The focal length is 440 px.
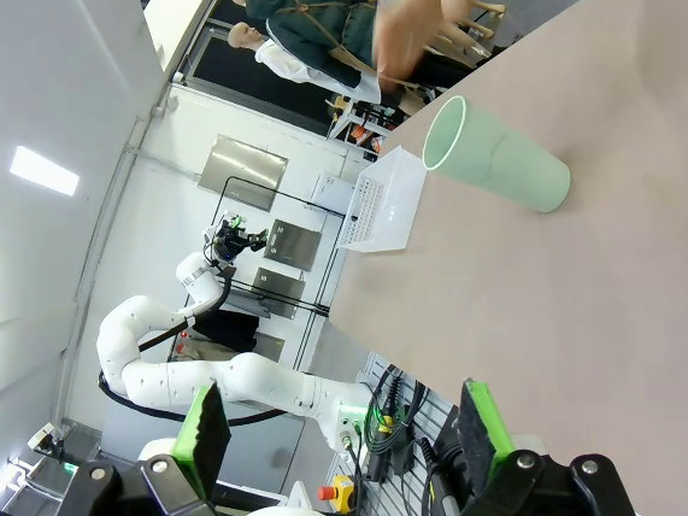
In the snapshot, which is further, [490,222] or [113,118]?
[113,118]

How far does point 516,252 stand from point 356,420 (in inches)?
26.96

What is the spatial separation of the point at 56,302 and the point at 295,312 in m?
2.30

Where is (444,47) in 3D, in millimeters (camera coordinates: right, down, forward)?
(629, -1317, 2482)

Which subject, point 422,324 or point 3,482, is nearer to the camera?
point 422,324

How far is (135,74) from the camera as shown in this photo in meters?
3.20

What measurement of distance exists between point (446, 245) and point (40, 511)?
11.883 ft

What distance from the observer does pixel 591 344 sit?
1.183 ft

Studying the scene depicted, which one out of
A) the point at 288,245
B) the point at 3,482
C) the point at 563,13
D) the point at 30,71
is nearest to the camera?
the point at 563,13

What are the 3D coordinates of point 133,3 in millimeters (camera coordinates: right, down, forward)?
(-1494, -1827, 2498)

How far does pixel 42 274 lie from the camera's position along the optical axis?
2.77m

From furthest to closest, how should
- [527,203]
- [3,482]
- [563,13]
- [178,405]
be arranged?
[3,482] → [178,405] → [563,13] → [527,203]

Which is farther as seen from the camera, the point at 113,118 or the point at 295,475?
the point at 295,475

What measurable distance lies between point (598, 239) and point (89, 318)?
465.8 cm

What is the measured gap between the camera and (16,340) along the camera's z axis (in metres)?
2.52

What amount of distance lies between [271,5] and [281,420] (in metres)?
3.45

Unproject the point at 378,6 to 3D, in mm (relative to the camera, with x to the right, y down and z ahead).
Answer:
(197, -1387, 2142)

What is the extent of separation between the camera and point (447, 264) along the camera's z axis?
0.69 metres

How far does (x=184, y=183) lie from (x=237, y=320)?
1502 millimetres

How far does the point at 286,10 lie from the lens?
6.217 feet

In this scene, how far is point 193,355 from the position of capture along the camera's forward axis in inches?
153.97

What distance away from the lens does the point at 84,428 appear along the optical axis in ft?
12.44

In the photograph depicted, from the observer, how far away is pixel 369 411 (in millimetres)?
1035
